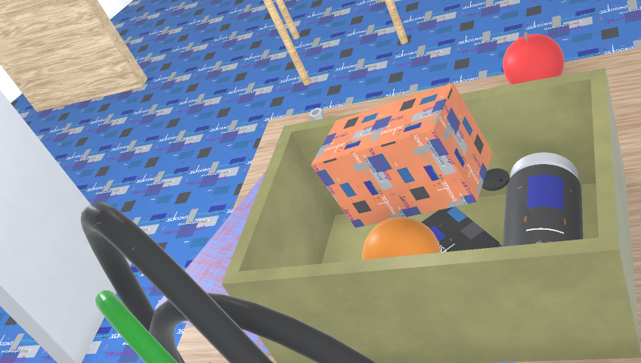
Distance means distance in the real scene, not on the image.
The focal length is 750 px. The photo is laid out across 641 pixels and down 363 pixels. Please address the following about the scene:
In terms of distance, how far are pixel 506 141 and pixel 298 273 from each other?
0.776 ft

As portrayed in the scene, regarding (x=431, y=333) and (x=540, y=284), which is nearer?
(x=540, y=284)

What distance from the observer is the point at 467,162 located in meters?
0.596

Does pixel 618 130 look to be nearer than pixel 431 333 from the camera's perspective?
No

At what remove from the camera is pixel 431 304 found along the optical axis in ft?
1.852

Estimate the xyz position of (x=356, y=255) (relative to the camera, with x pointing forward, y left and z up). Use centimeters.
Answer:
(74.3, -3.5, -7.3)

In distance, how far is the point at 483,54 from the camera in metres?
2.458

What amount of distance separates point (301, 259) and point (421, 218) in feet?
0.416

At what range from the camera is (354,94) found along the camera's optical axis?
2581 millimetres

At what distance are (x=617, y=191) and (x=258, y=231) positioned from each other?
0.950ft

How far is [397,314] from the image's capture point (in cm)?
58.2

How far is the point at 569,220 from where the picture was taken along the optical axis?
0.603 m

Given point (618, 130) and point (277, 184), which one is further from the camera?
point (618, 130)

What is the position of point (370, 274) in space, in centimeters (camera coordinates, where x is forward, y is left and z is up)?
(55.6, -3.6, -6.8)

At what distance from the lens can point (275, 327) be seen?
326mm

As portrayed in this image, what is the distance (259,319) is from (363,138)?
31.0 cm

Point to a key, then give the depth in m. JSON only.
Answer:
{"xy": [495, 179], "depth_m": 0.667}

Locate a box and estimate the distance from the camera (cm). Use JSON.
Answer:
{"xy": [404, 158], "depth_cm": 59.2}

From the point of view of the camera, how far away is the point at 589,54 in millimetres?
2244
